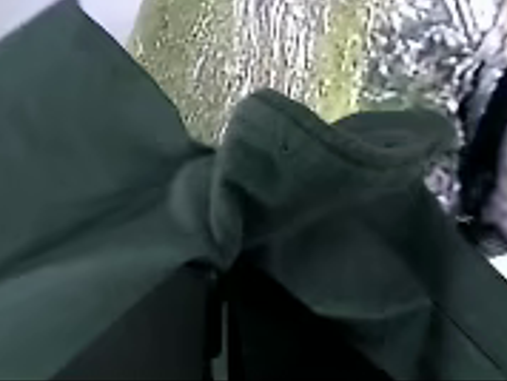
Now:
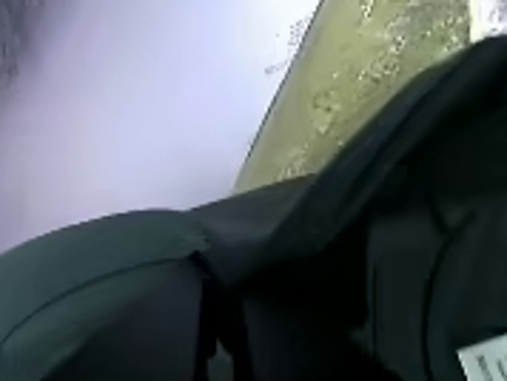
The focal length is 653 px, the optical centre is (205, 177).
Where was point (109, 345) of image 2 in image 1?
on the gripper
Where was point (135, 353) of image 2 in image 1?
on the gripper
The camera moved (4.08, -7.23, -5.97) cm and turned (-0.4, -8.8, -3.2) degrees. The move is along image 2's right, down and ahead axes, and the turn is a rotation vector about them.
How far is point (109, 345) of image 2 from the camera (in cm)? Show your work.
Match in image 1: it moves with the camera, so can't triangulate
Depth: about 13.1 cm
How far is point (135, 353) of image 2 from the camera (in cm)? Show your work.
Match in image 1: it moves with the camera, so can't triangulate
Depth: about 12.9 cm
